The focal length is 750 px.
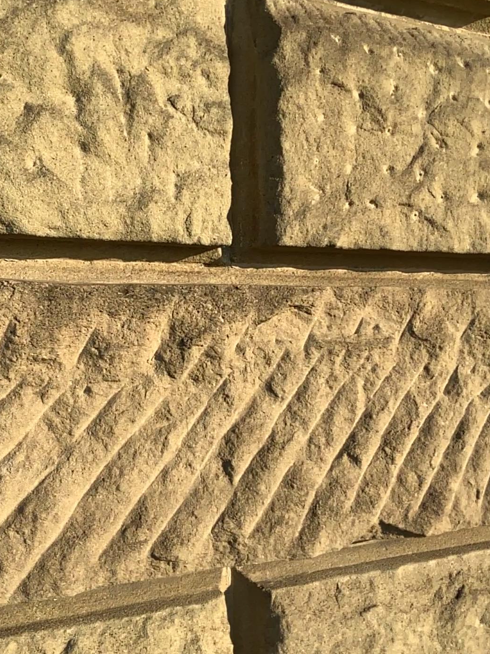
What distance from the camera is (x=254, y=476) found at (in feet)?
3.92

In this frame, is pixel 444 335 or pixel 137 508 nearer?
pixel 137 508

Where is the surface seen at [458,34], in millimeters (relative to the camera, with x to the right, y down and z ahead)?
(411, -562, 1448)

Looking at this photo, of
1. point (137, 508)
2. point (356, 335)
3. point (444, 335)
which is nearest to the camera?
point (137, 508)

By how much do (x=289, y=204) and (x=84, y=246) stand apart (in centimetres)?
34

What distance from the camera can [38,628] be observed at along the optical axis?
107 cm

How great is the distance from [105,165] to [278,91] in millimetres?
335

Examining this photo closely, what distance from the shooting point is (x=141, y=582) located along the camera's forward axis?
3.68 ft

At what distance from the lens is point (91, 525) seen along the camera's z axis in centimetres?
106

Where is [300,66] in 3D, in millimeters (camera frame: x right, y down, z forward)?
(91, -430, 1232)

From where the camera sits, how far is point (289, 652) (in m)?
1.25

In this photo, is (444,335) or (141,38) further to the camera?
(444,335)

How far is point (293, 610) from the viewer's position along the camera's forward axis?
124cm

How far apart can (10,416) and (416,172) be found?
2.70 feet

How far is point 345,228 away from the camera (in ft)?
4.20

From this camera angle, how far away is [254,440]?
3.93 ft

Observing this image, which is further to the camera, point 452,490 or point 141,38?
point 452,490

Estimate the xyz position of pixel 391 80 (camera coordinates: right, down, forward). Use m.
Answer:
(0.26, -0.43, 1.33)

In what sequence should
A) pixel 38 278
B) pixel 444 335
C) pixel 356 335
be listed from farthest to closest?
1. pixel 444 335
2. pixel 356 335
3. pixel 38 278

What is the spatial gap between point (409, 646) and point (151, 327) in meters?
0.75

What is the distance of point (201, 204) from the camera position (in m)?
1.17

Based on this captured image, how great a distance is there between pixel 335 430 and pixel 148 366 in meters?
0.36

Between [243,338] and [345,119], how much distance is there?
422 mm
